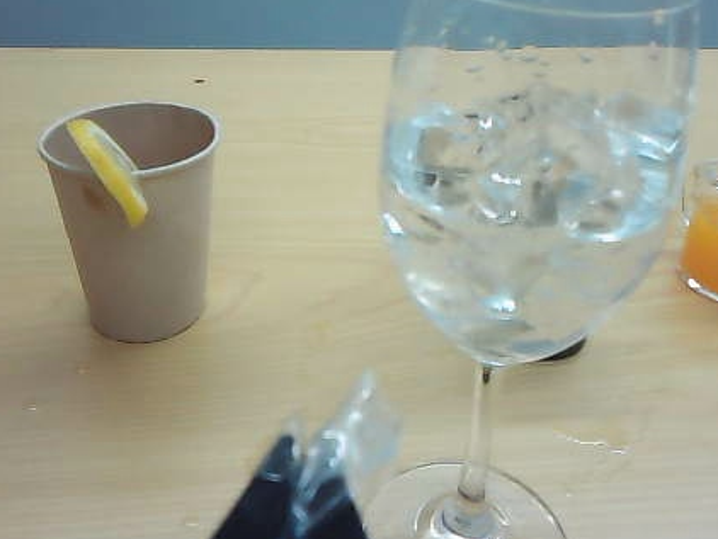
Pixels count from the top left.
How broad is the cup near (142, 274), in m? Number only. 0.059
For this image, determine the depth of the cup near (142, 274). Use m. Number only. 0.334
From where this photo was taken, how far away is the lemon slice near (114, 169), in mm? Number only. 283
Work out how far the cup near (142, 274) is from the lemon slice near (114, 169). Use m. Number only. 0.069
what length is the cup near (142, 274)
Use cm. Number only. 11.0
